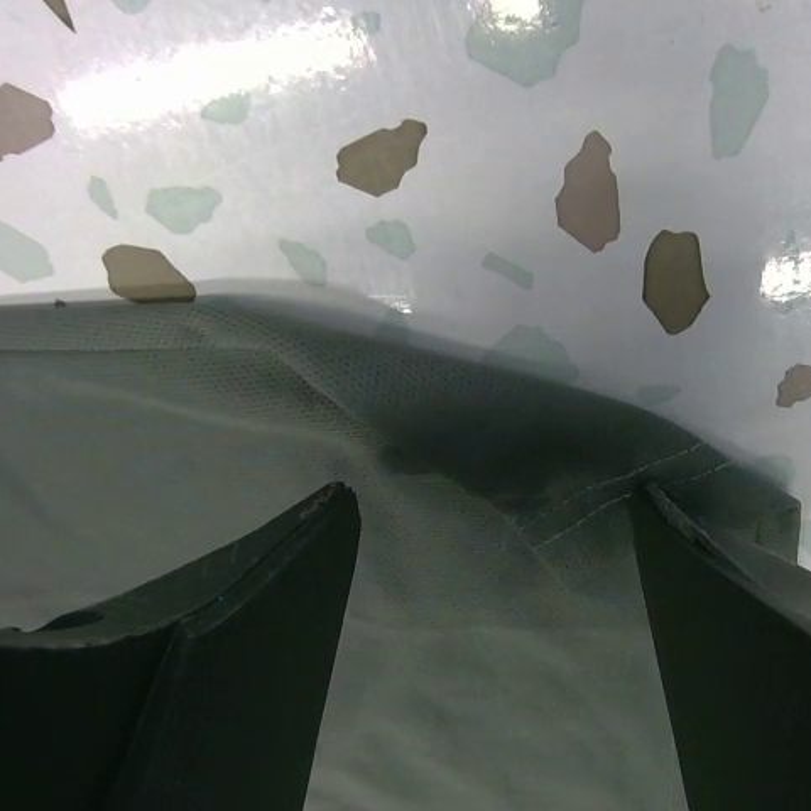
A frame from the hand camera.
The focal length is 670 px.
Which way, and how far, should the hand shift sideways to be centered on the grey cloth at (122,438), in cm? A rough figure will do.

9 left

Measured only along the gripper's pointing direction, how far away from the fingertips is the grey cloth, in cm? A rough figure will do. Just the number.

2

